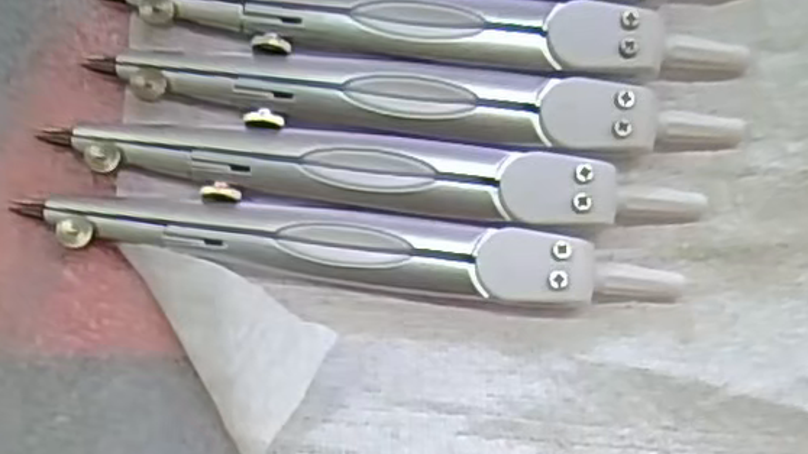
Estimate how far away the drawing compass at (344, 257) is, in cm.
18.2
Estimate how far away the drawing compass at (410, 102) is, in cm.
18.6
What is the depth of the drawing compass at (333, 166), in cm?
18.4
